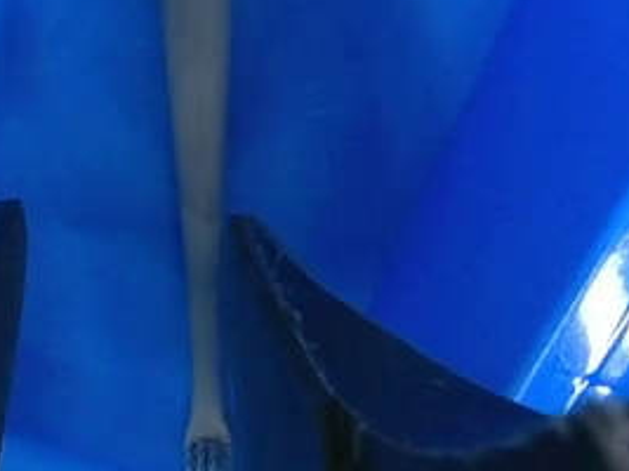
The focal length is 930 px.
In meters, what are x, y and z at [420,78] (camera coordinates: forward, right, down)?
(0.156, 0.017, -0.026)

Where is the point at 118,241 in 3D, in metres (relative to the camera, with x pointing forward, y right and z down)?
(0.169, -0.036, 0.001)

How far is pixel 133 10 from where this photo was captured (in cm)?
14.6

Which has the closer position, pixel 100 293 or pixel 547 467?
pixel 547 467

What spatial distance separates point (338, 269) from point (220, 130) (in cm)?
3.7

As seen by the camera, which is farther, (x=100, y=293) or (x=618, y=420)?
(x=100, y=293)

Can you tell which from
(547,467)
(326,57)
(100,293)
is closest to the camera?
(547,467)

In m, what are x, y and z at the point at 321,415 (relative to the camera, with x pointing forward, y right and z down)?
(0.074, 0.000, 0.014)

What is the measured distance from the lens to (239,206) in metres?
0.167

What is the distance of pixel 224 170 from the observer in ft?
0.532

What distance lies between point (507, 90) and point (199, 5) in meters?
0.050

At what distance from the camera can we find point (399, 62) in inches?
6.08

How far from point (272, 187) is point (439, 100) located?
3.2 cm

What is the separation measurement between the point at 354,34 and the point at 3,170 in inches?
2.61

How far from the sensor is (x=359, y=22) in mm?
150

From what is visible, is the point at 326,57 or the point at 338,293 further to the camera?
the point at 338,293

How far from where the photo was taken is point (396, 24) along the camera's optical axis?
5.94 inches

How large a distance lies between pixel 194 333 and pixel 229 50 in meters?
0.057

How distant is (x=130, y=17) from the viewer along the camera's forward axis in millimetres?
147

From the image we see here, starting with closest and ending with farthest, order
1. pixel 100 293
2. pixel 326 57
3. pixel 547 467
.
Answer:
1. pixel 547 467
2. pixel 326 57
3. pixel 100 293

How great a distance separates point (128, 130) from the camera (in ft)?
0.517

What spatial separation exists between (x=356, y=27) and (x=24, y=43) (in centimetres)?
5.5

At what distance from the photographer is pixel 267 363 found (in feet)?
0.288
